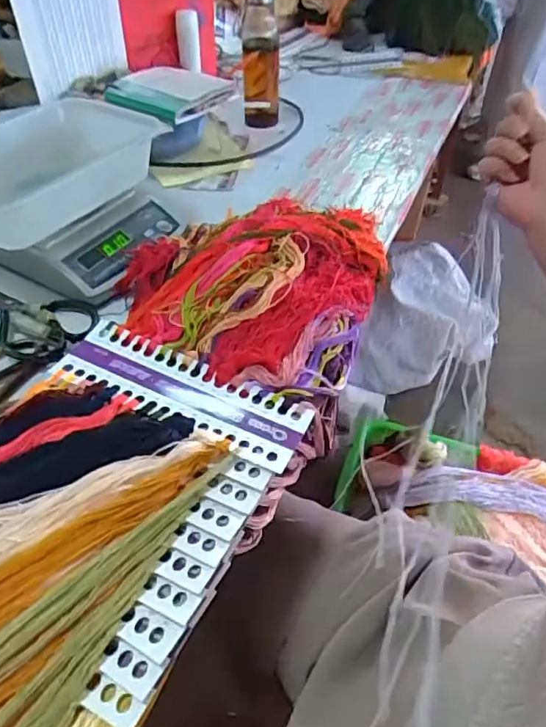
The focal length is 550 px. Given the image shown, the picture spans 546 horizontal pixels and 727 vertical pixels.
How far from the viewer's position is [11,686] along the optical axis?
355 millimetres

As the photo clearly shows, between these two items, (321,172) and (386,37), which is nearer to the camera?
(321,172)

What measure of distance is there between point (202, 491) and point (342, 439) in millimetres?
790

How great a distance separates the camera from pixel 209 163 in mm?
914

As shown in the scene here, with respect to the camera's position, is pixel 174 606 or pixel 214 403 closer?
pixel 174 606

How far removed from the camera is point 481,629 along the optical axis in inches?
15.49

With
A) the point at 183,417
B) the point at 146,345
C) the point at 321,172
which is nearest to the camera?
the point at 183,417

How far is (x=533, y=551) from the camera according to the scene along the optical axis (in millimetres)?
934

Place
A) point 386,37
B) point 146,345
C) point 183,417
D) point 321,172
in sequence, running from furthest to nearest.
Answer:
1. point 386,37
2. point 321,172
3. point 146,345
4. point 183,417

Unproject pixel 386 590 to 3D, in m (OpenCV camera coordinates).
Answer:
(0.100, 0.202, 0.492)

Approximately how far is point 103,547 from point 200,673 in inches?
18.22

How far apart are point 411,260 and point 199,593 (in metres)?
0.972

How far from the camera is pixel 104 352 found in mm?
541

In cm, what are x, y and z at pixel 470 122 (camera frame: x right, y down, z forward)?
(82.6, -101.2, 233.2)

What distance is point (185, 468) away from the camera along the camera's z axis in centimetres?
44.4

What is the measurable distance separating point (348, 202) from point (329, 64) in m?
0.641

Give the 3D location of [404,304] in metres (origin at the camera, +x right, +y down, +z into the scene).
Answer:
(0.273, -0.124, 1.152)

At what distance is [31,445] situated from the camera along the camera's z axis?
0.449 m

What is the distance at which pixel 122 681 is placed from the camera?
0.373 metres

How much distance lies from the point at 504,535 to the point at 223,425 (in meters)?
0.662

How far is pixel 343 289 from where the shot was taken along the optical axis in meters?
0.639

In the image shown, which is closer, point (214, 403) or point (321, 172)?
point (214, 403)
